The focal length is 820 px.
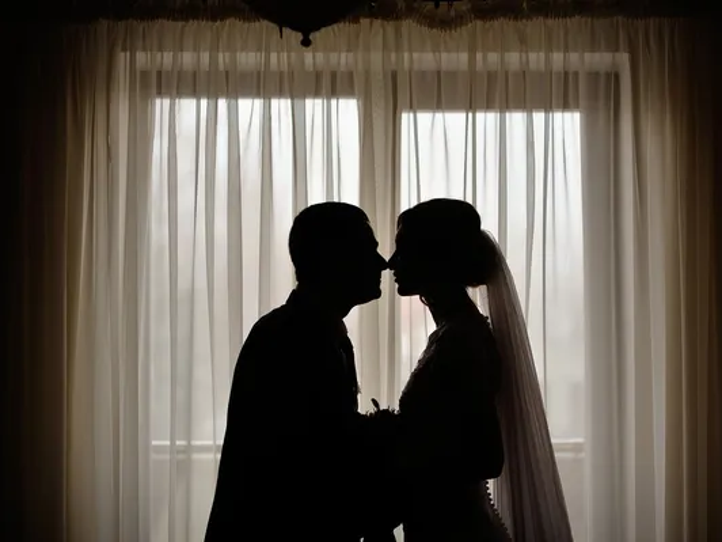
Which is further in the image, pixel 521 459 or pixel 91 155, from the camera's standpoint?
pixel 91 155

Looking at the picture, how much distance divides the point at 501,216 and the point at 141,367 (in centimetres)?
126

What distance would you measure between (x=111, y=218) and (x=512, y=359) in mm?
1415

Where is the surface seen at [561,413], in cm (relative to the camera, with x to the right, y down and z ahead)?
(65, 47, 269)

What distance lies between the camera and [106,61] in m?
2.73

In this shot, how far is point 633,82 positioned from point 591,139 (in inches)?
9.2

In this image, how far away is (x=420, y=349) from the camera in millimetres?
2674

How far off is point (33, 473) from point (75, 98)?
1229mm

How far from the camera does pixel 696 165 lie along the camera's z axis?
2703mm

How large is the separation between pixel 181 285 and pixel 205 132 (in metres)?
0.51

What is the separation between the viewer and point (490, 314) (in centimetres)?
208

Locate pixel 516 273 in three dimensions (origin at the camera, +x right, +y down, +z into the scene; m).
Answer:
(0.50, 0.01, 2.68)

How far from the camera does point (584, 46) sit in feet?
8.99

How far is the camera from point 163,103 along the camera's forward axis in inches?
108

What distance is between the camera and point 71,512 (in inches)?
105

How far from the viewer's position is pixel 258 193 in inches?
107

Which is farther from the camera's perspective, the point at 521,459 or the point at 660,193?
the point at 660,193

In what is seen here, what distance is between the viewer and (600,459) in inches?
105

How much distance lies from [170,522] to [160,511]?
0.24ft

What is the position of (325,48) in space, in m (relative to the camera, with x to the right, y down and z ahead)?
(-0.12, -0.73, 2.72)
